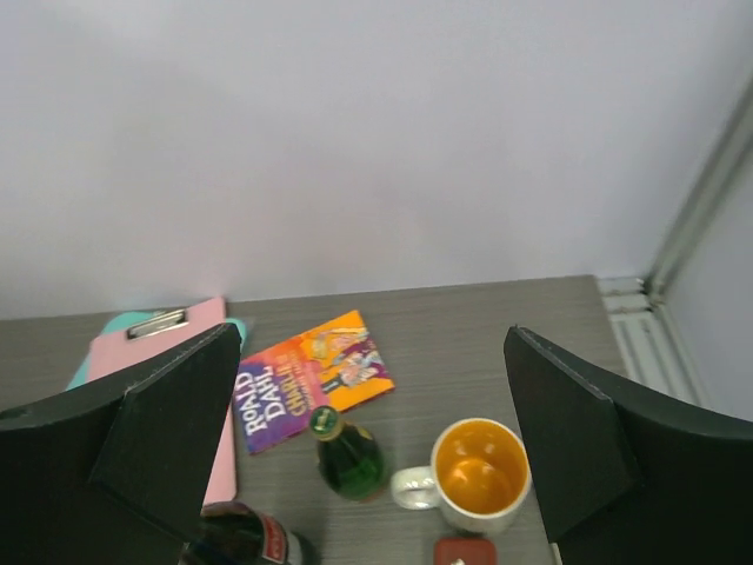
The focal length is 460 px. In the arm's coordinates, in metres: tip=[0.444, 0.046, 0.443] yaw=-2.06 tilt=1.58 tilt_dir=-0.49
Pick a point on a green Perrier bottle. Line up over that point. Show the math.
Green Perrier bottle: at (354, 470)
Going straight down, the gripper lands at: (437, 563)
Gap right in the image: about -0.068 m
Gap up in the image: about 0.064 m
Image right, in the arm's axes = (cos(yaw), sin(yaw)) = (cos(-2.06), sin(-2.06)) = (-0.470, -0.883)
Image up, in the arm's axes = (-sin(yaw), cos(yaw)) = (0.883, -0.470)
Move = gap right * image right + gap up * image up = -0.068 * (-0.470, -0.883) + 0.064 * (0.883, -0.470) = (0.088, 0.030) m
New position = tip + move = (0.444, 0.046) + (0.088, 0.030) = (0.532, 0.076) m
Distance to move = sqrt(0.088^2 + 0.030^2) = 0.093 m
Lined up before the move (within 0.02 m)? 0.093 >= 0.02, so no
